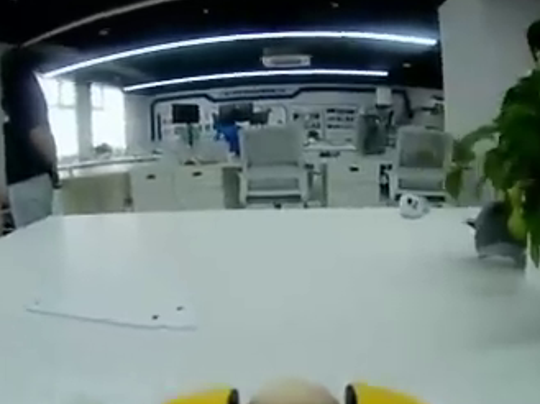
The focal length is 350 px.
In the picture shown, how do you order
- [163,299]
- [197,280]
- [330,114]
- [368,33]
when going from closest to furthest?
[163,299], [197,280], [368,33], [330,114]

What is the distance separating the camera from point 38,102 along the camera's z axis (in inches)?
57.69

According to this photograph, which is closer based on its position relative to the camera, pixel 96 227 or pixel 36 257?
pixel 36 257

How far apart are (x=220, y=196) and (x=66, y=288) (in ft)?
6.925

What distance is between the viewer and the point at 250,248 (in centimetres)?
61.9

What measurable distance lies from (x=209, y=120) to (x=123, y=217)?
17.729ft

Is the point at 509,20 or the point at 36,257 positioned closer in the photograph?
the point at 36,257

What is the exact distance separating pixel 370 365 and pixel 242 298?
0.646 feet

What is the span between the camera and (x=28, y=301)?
0.407 meters

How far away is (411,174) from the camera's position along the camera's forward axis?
243.6 cm

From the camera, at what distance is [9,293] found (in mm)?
427

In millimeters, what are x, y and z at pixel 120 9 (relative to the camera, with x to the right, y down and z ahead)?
(-1792, -2305, 3352)

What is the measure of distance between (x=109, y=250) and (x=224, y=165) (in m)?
1.961

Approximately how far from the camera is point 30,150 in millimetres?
1444

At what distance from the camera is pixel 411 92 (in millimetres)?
5600

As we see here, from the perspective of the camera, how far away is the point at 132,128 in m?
6.182

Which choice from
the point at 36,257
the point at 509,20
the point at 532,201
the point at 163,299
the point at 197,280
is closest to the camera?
the point at 532,201

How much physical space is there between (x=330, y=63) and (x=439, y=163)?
4.032m

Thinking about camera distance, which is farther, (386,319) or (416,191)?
(416,191)

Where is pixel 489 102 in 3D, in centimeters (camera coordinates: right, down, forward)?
(179.5, -86.3, 235.1)

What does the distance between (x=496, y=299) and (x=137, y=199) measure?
2.650 metres

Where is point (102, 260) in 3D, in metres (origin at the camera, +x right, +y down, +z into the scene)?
(-0.311, 0.102, 0.578)

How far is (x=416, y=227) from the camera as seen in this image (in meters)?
0.701
